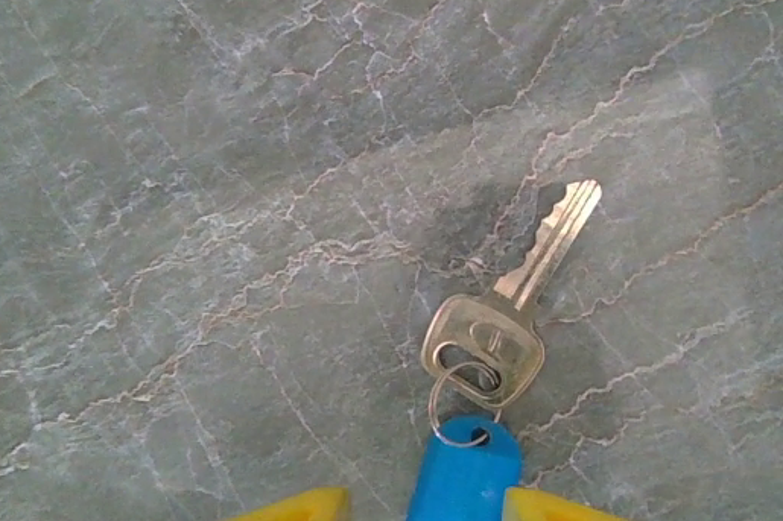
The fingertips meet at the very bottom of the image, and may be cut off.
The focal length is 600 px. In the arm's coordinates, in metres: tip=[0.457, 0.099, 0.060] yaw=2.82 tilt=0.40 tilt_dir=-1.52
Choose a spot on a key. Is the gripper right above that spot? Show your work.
Key: at (490, 327)
Spot straight below the gripper: (454, 439)
Gap right in the picture ≈ 0.008 m
Gap up in the picture ≈ 0.025 m
Picture right, in the arm's axes = (cos(yaw), sin(yaw)) = (cos(2.82), sin(2.82)) = (-0.949, 0.316)
Picture up, in the arm's axes = (-sin(yaw), cos(yaw)) = (-0.316, -0.949)
Move = gap right × picture right + gap up × picture up = 0.008 × (-0.949, 0.316) + 0.025 × (-0.316, -0.949) = (-0.015, -0.021) m
New position = tip + move = (0.457, 0.099) + (-0.015, -0.021) = (0.442, 0.078) m
Length of the move = √((-0.015)² + (-0.021)²) = 0.026 m
Lined up (within 0.02 m)? 0.026 ≥ 0.02, so no
